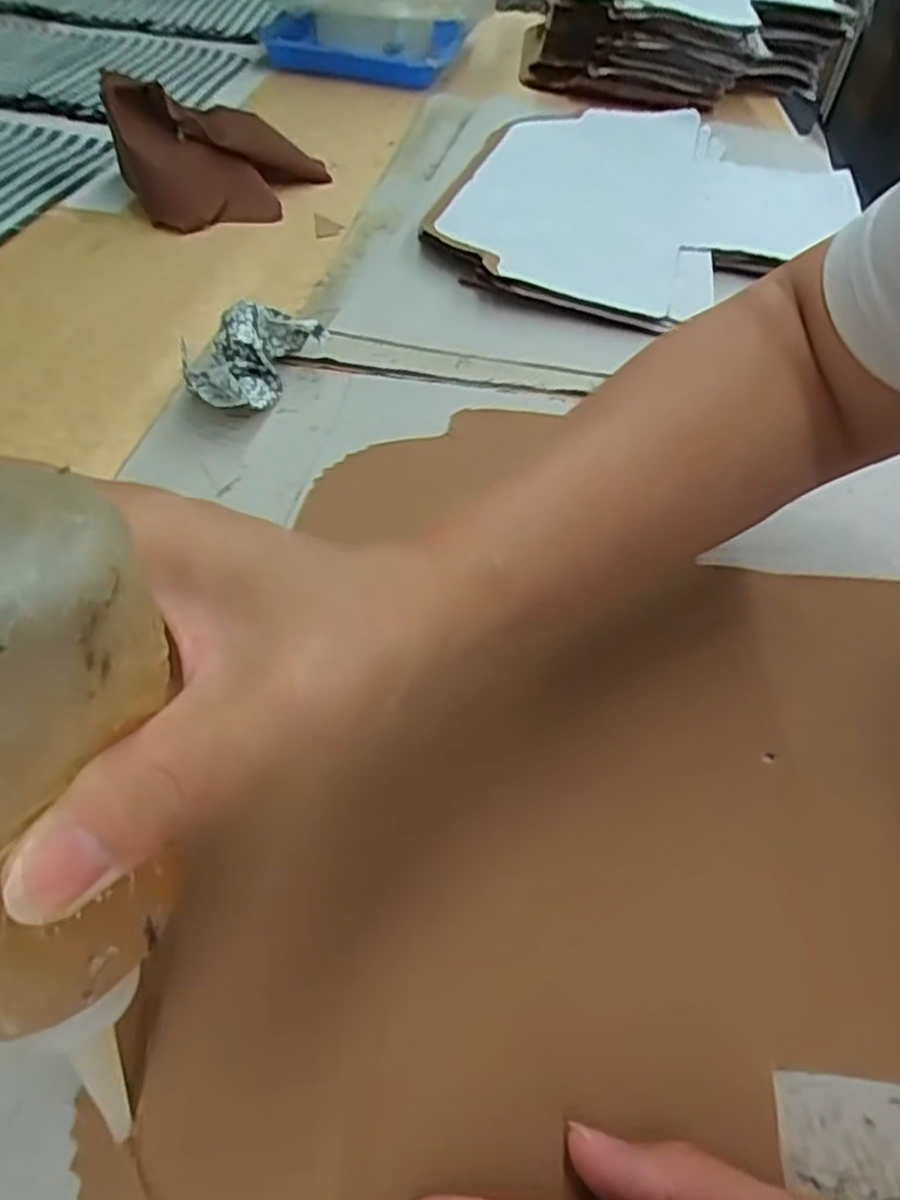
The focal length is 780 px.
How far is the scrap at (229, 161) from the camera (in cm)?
60.4
